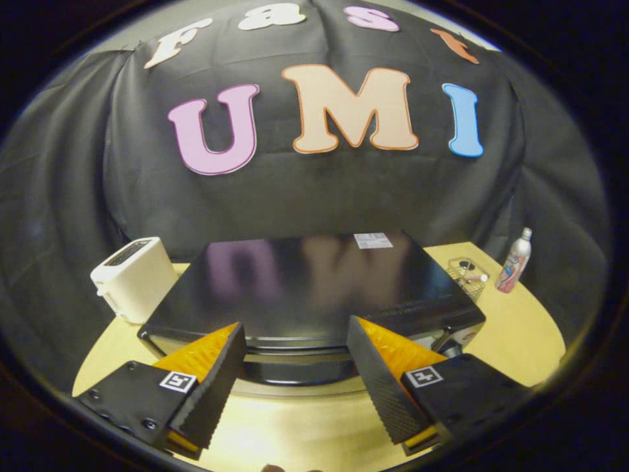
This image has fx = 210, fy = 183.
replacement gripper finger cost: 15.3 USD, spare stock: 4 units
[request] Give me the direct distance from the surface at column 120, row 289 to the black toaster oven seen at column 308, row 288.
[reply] Looks like 37.5 centimeters.
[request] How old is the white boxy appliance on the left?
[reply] I can't tell its age from the photo.
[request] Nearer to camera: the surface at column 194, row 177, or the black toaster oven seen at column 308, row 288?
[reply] the black toaster oven seen at column 308, row 288
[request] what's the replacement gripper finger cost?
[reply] 15.3 USD
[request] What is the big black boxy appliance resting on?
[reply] on the light yellow table
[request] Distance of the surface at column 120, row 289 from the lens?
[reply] Close to 27.1 centimeters.
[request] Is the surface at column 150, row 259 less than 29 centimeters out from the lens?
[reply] No.
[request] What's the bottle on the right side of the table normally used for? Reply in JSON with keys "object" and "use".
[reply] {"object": "bottle", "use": "holding liquid"}
